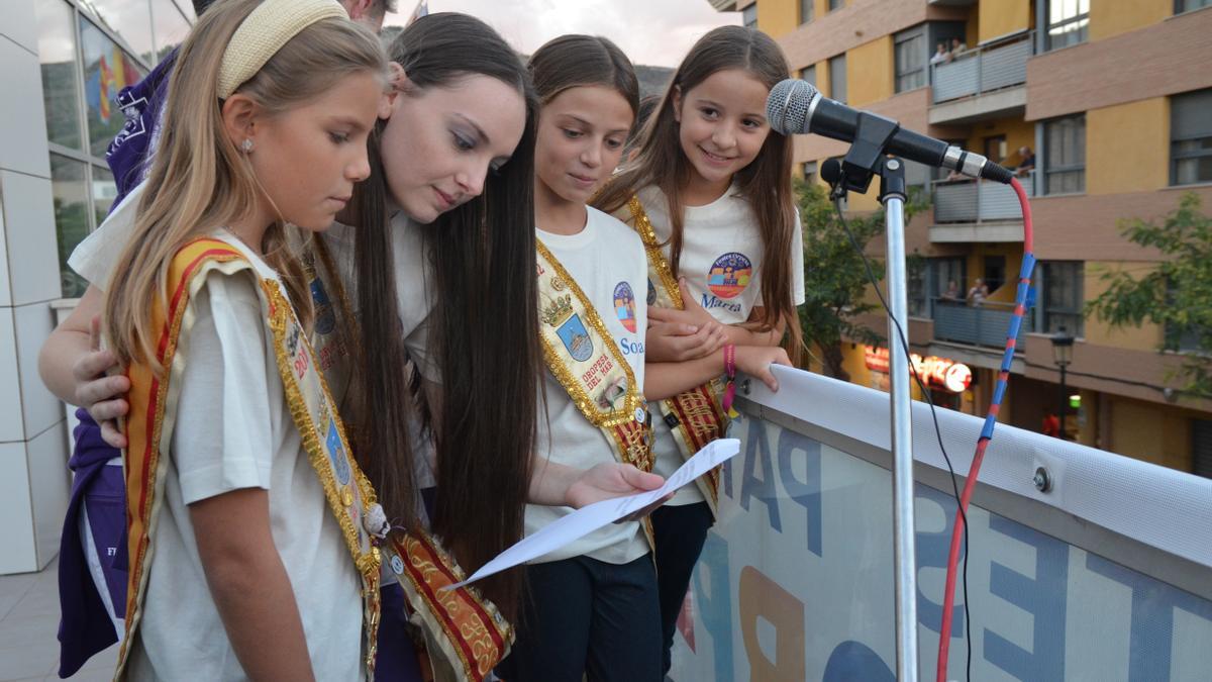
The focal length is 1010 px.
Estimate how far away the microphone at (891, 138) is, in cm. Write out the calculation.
Edge pixels: (776, 84), (1008, 182)
Actual span across the line of sight ≈ 36.9 cm
Span in the image = √((1008 - 776)² + (182 - 84)²) = 252 px
Distance = focal length × actual span / span in the image = 1010 × 36.9 / 252 = 147.9 cm
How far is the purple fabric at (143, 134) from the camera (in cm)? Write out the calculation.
Edge pixels: (178, 46), (114, 206)
Actual span across the line of sight ≈ 30.1 cm
Span in the image = √((178 - 114)² + (206 - 46)²) = 172 px
Distance = focal length × actual span / span in the image = 1010 × 30.1 / 172 = 176.8 cm
